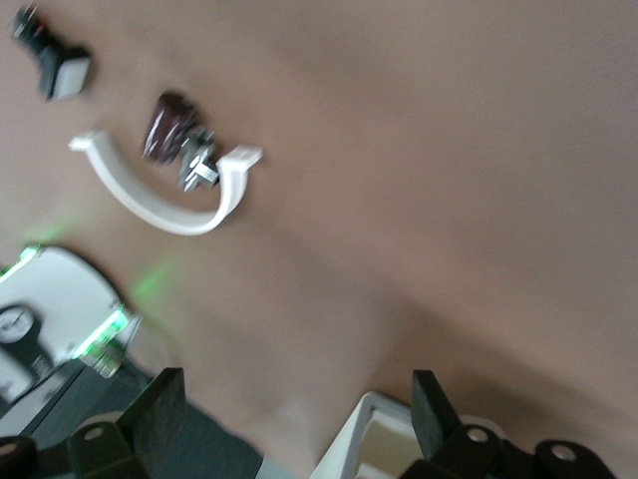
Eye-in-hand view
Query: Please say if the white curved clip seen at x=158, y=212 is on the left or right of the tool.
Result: left
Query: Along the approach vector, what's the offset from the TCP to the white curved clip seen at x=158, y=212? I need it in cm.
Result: 24.0
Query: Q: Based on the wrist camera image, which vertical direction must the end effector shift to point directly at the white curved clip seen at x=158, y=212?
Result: up
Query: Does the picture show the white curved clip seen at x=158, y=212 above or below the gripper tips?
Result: above
